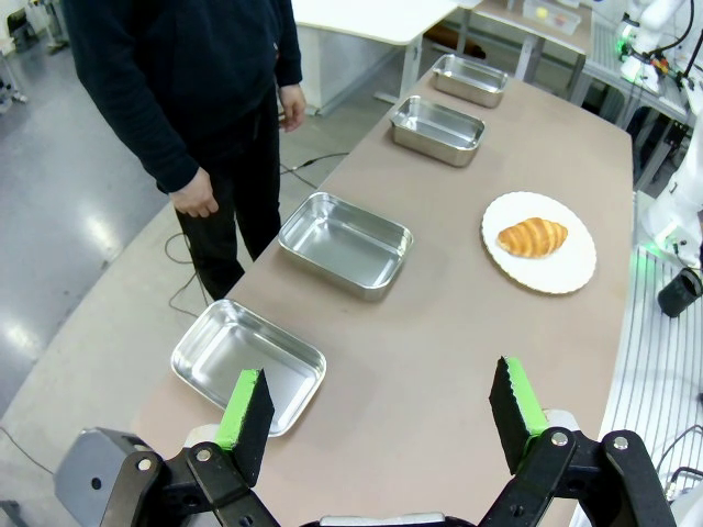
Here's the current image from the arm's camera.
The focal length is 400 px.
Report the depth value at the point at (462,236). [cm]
66.6 cm.
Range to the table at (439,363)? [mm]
540 mm.
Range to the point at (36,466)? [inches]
44.8 in.
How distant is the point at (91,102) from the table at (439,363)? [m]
3.256 m.
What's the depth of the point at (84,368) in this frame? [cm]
139.8 cm.
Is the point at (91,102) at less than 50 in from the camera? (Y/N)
N.
